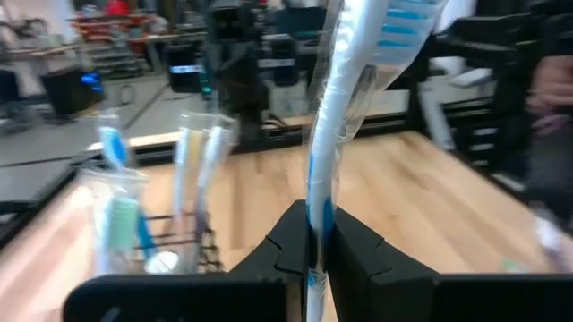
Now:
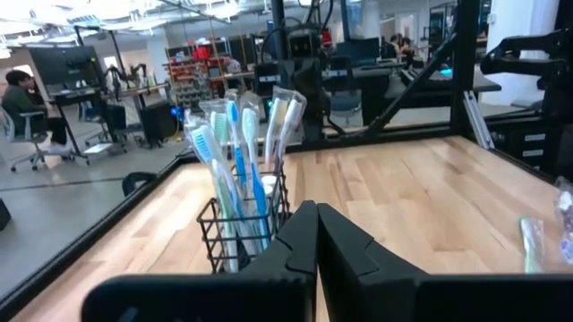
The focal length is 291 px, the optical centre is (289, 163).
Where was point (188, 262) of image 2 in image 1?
out of view
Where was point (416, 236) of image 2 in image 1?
hidden
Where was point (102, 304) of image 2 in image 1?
on the gripper
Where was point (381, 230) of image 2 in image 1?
hidden
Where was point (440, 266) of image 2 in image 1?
out of view
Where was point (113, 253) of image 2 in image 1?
out of view
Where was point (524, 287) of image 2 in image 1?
on the gripper
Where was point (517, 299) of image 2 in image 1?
on the gripper
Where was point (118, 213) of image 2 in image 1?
out of view
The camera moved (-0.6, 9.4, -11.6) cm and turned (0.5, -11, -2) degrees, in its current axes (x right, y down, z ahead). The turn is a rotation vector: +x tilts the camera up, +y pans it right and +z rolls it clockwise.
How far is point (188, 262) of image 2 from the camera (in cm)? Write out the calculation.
Match in image 1: out of view, so can't triangulate
Estimated depth ≈ 41.0 cm
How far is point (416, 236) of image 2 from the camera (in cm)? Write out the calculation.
Match in image 1: hidden, so can't triangulate
Estimated depth ≈ 40.3 cm
